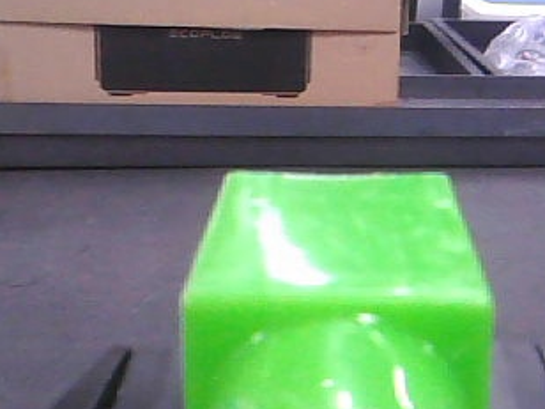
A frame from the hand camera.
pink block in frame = No
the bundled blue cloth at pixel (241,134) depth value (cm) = No bundled blue cloth in view
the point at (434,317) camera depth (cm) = 8.9
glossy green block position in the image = (338,282)
